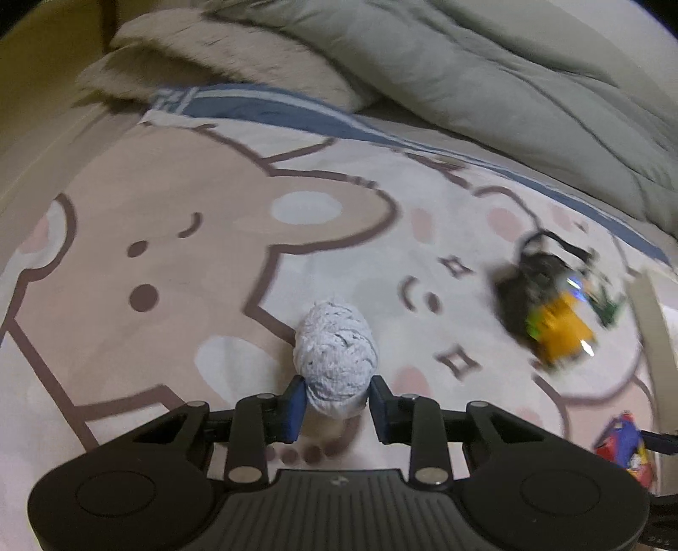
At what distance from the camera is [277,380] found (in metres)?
0.199

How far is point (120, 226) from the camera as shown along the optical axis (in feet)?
0.745

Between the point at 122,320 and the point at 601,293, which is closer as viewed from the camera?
the point at 122,320

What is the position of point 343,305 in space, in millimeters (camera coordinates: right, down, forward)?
(2, -2, 151)

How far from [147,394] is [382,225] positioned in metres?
0.238

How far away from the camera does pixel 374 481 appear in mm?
60

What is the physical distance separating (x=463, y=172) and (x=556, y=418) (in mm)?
280

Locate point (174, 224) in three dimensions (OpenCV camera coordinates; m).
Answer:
(-0.147, -0.076, 0.248)

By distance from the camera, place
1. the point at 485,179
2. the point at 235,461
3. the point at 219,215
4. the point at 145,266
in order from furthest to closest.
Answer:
the point at 485,179, the point at 219,215, the point at 145,266, the point at 235,461

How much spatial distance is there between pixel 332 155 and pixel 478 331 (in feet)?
0.784

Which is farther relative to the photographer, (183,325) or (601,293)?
(601,293)

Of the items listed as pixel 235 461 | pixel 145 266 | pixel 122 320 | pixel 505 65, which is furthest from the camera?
pixel 505 65

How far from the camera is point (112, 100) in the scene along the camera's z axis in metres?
0.349

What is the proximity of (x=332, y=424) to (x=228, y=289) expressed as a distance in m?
0.125

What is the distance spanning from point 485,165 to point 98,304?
49.4cm

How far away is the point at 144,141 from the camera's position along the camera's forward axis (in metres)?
0.280

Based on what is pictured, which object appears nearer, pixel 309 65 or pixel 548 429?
pixel 548 429

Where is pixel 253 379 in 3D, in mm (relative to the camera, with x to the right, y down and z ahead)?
(-56, 45, 196)

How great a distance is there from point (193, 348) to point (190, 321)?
0.070ft

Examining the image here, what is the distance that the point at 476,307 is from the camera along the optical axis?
259 millimetres

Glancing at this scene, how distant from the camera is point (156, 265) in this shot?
221 millimetres

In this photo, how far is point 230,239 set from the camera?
0.255 m

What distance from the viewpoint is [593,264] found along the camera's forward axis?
0.306 m
